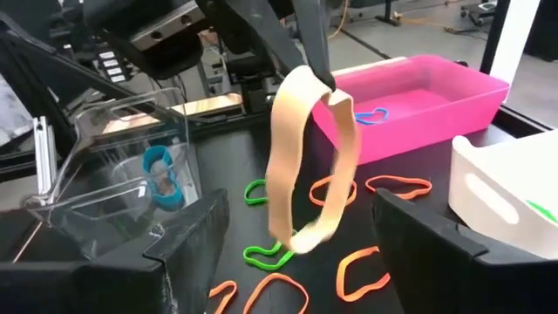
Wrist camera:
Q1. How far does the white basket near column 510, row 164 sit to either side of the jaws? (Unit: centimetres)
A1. right by 24.7

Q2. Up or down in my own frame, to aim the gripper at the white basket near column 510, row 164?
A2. down

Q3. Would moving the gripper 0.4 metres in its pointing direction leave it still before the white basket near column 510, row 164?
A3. no

